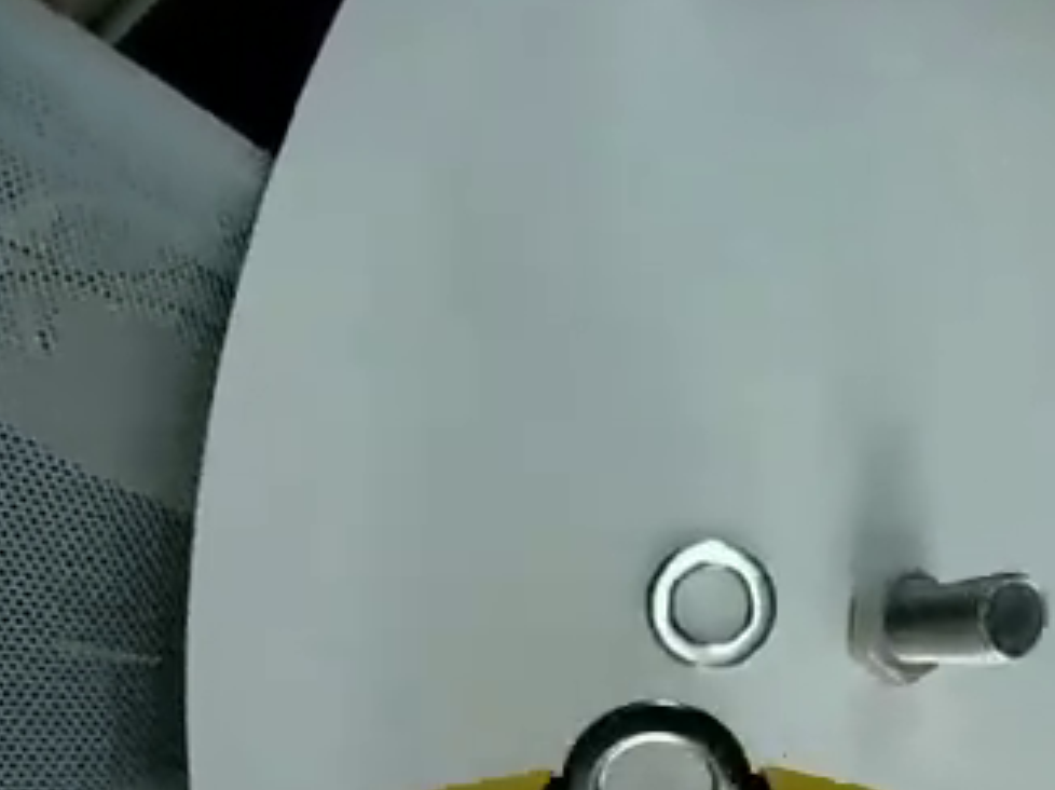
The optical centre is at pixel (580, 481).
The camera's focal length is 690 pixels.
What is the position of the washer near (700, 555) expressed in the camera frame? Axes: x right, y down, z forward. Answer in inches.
[0.8, 0.9, 7.6]
